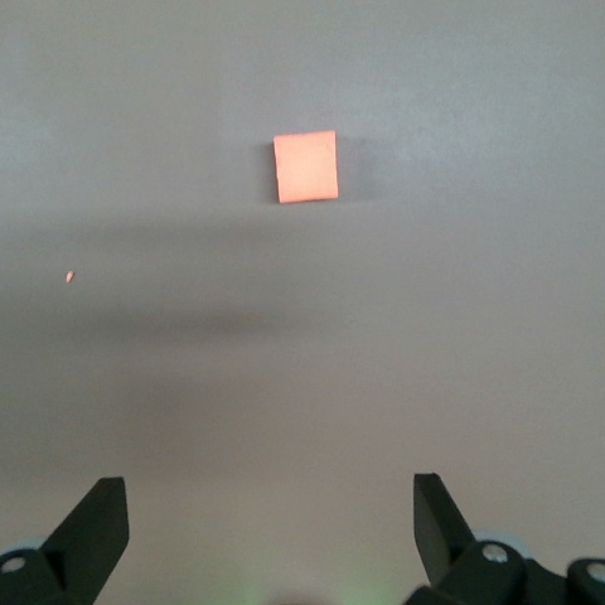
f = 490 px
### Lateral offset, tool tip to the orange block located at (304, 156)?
0.6 in right.

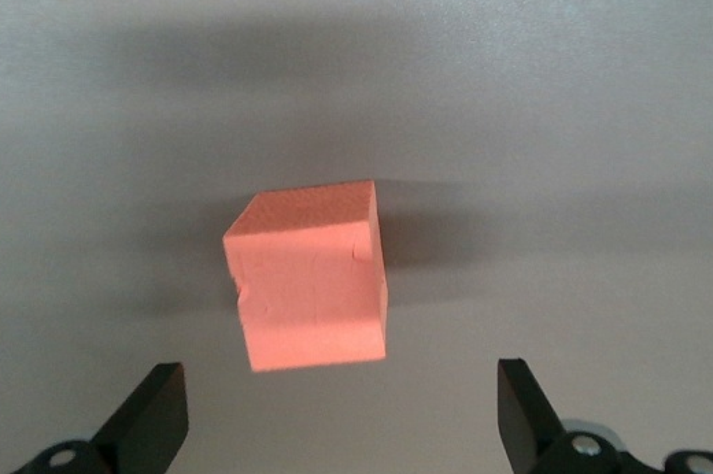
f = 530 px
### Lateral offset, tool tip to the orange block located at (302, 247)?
0.7 in left.

